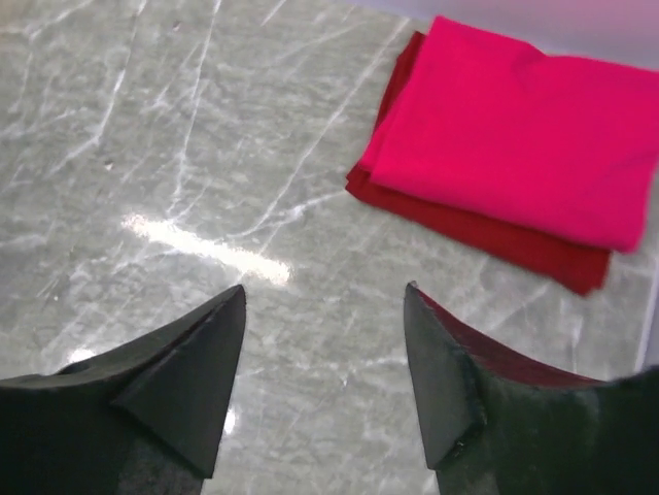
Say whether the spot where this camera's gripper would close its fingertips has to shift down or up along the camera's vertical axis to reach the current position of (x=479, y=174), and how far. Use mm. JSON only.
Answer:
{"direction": "up", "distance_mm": 85}

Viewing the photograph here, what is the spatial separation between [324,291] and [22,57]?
49.4 cm

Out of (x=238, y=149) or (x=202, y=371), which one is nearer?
(x=202, y=371)

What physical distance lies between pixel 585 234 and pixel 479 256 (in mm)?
98

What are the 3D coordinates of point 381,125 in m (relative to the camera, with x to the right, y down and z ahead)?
(0.045, -0.123, 0.414)

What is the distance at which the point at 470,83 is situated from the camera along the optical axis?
0.406 meters

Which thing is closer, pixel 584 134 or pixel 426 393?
pixel 426 393

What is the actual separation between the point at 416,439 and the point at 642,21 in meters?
0.467

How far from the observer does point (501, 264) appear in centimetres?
41.6

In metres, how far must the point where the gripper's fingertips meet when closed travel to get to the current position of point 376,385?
0.281

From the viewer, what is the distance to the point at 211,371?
108 mm

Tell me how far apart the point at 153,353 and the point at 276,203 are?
37.0 centimetres

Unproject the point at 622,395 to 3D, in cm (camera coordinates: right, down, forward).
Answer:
(2.7, 1.4, 3.8)

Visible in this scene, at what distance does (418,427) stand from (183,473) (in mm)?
343

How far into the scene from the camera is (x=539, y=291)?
16.06 inches

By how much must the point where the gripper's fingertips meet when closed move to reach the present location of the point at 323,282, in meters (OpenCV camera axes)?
(-0.009, 0.020, 0.276)

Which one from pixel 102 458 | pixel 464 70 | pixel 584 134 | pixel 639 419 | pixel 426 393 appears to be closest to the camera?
pixel 639 419

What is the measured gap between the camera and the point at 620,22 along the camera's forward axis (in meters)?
0.407

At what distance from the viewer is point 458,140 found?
39.1 cm

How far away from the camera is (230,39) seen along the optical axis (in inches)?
19.57

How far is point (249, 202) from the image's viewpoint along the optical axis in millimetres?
450

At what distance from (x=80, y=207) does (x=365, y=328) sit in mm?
352

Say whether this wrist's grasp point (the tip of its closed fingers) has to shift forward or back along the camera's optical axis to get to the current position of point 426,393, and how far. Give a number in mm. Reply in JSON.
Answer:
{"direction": "back", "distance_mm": 40}

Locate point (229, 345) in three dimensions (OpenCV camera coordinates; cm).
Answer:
(-3.4, 3.1, 12.6)

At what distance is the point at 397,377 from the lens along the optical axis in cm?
40.0

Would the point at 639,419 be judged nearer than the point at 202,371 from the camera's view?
Yes

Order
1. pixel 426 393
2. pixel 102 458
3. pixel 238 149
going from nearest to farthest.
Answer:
pixel 102 458 → pixel 426 393 → pixel 238 149
